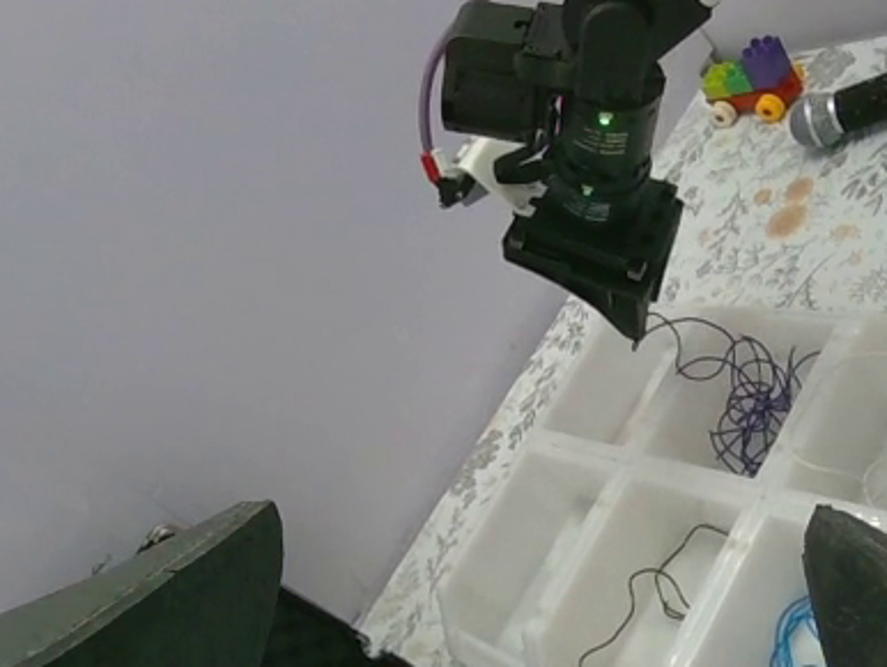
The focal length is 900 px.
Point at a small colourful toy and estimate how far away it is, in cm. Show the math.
Location: (761, 86)
Endpoints: (711, 115), (792, 62)
Apparent size = sqrt((792 - 711)**2 + (115 - 62)**2) = 97 px
Physical size ~ 10.1 cm
Distance from the camera = focal length * physical size / apparent size = 900 * 10.1 / 97 = 93.7 cm
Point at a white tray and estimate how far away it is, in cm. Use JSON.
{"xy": [619, 472], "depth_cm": 65.6}
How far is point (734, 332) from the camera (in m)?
0.700
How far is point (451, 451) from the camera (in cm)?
93.1
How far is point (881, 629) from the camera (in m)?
0.116
